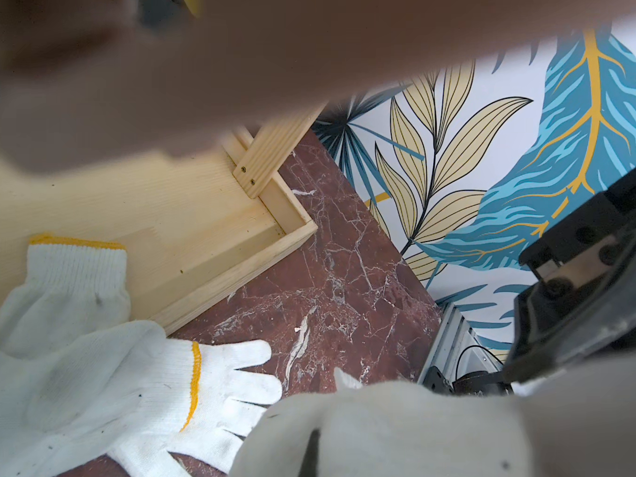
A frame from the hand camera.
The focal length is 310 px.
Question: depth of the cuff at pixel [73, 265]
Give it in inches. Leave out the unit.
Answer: 11.3

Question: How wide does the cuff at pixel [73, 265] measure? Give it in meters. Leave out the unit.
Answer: 0.048

